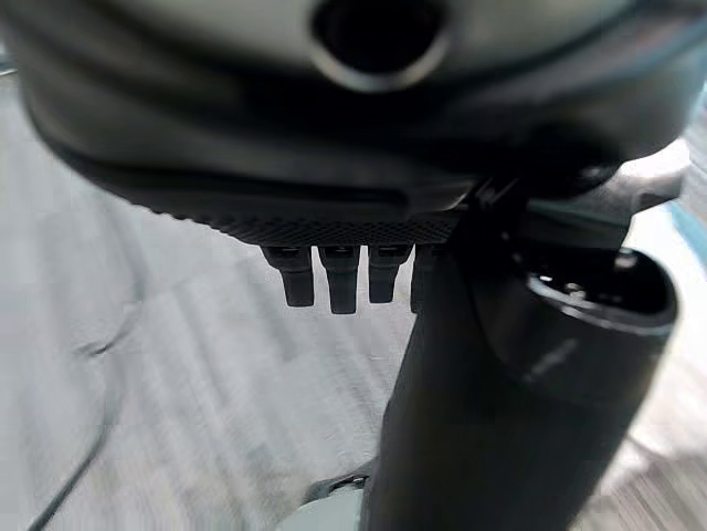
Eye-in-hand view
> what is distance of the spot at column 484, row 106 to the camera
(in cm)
5.0 cm.
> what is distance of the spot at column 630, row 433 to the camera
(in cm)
47.5 cm.
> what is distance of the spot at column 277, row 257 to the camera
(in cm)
11.8 cm.
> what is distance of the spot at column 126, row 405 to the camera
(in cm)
52.4 cm.
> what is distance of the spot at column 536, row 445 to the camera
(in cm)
6.5 cm.
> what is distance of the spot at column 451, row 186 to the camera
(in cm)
6.2 cm.
